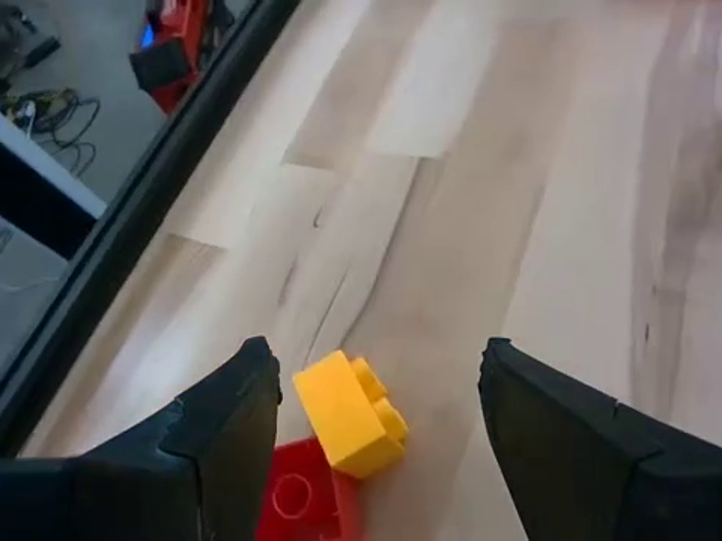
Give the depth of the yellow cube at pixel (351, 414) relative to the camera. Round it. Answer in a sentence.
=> The depth of the yellow cube at pixel (351, 414) is 15 centimetres.
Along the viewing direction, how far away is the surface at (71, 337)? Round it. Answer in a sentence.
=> The surface at (71, 337) appears at a camera distance of 23 centimetres.
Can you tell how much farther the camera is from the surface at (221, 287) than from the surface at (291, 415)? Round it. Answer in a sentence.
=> The distance from the camera to the surface at (221, 287) exceeds that to the surface at (291, 415) by 4 centimetres.
